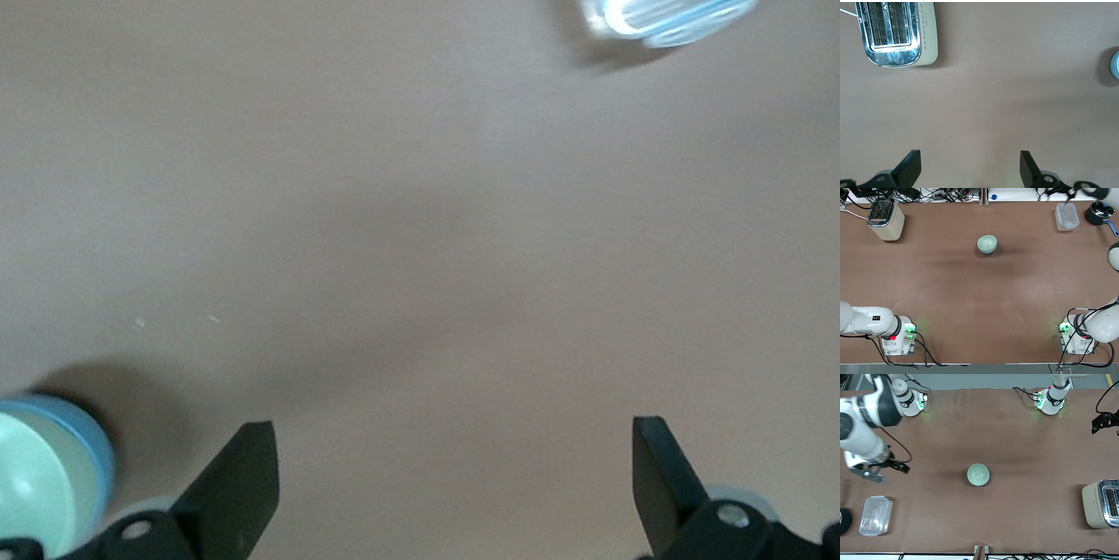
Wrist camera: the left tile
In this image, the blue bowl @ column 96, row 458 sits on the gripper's left.
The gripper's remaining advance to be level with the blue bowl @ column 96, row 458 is 11 inches.
